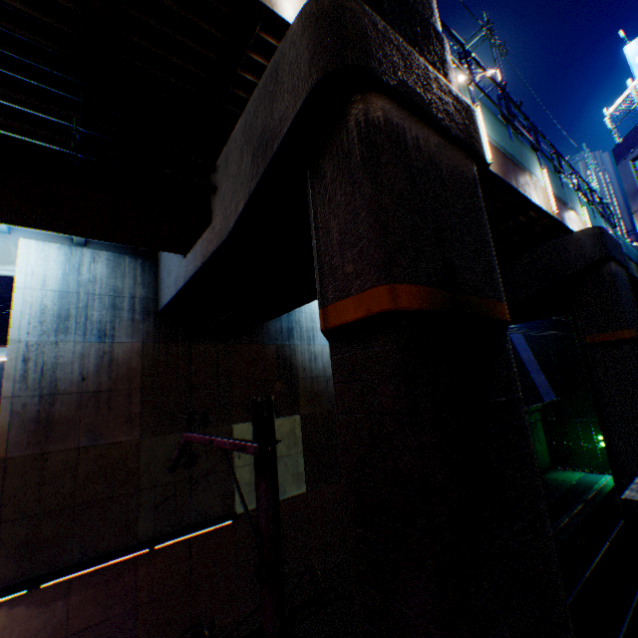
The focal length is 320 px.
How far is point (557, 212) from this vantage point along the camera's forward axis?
1228cm

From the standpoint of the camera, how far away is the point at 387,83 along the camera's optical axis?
4.46 m

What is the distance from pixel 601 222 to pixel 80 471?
85.2 feet

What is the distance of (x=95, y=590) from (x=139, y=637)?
6.19 ft

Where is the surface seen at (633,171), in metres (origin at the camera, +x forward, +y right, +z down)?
(17.12, 16.88, -7.89)

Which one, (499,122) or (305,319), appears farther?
(305,319)

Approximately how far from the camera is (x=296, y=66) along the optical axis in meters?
4.55

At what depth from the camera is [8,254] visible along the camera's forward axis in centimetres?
902

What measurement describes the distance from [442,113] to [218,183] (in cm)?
453

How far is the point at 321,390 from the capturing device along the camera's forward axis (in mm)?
14516

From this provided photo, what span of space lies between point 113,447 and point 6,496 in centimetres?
235

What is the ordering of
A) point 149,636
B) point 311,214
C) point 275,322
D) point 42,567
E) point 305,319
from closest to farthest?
1. point 311,214
2. point 42,567
3. point 149,636
4. point 275,322
5. point 305,319

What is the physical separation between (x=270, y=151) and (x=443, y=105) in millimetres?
3129

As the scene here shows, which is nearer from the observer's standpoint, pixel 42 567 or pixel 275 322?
pixel 42 567

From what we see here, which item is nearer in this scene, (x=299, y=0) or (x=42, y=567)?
(x=299, y=0)

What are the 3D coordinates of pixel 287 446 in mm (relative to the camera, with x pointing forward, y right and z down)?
(12875, -1267, 5130)

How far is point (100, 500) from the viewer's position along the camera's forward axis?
900cm

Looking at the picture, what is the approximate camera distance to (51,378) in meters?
8.95

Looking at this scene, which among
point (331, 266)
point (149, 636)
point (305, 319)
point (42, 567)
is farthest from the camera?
point (305, 319)

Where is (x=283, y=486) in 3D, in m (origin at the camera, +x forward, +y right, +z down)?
(12.38, -1.37, 6.52)

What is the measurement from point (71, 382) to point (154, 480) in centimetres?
384

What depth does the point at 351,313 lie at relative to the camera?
13.6 ft

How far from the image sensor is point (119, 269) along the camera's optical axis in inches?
418
